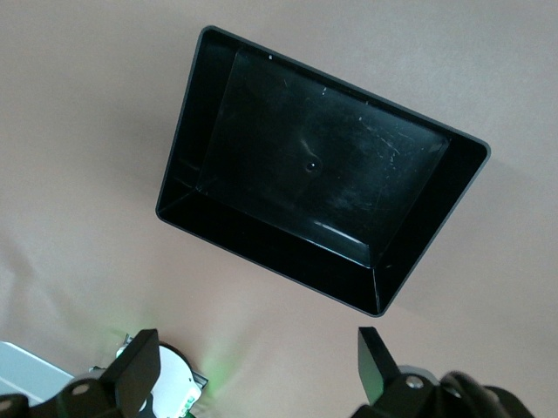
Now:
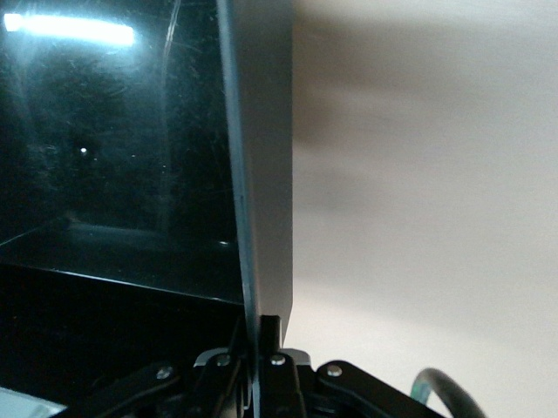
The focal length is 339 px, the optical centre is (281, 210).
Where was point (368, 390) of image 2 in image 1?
on the gripper
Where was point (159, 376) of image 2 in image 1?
on the gripper
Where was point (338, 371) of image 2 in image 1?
on the gripper
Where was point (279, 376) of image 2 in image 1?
on the gripper
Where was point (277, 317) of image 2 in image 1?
on the gripper
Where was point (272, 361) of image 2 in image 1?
on the gripper
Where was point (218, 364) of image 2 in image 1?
on the gripper
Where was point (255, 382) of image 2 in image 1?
on the gripper
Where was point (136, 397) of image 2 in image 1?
on the gripper
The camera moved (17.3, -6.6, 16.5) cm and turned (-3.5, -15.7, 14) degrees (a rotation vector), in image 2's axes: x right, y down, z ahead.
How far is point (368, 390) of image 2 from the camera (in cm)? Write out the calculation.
In image 1: it moves with the camera, so can't triangulate
Depth ≈ 9.8 cm
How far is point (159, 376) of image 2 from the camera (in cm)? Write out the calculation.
In image 1: it moves with the camera, so can't triangulate
Depth ≈ 10.6 cm
